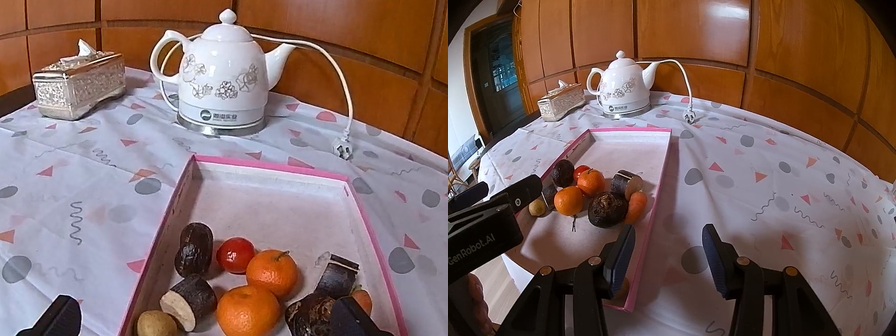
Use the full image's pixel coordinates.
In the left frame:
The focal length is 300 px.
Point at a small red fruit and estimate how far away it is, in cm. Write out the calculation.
Pixel: (235, 254)
Edge pixels: (224, 271), (243, 238)
Apparent span = √((243 − 224)² + (271 − 238)²) = 38 px
True span ≈ 3.0 cm
Distance = focal length × true span ÷ apparent span = 300 × 3.0 ÷ 38 = 23.7 cm
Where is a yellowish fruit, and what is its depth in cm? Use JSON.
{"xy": [156, 329], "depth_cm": 17.1}
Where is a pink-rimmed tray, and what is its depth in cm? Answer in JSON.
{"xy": [159, 254], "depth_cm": 23.2}
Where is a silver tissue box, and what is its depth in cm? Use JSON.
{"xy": [80, 86], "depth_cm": 47.9}
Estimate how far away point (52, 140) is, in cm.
43.0
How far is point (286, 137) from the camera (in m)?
0.446
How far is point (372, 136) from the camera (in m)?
0.457
